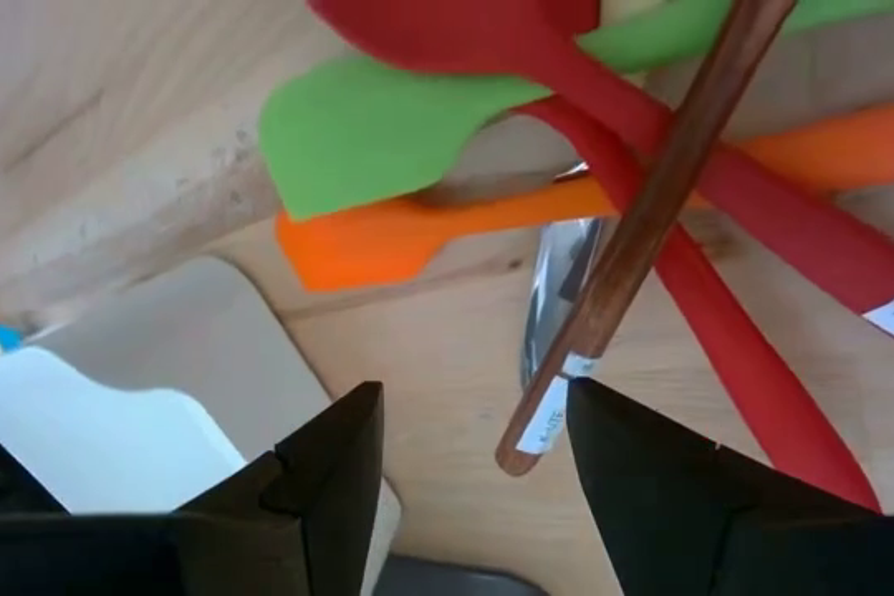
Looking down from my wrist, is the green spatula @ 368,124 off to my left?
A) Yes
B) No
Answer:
A
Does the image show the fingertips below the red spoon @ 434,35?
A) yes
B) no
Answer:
A
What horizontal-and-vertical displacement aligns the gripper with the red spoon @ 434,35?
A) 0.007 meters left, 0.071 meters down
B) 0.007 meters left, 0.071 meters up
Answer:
B
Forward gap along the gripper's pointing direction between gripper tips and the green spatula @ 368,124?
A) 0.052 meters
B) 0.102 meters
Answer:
A
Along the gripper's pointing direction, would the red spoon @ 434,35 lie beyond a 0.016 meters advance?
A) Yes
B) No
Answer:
A
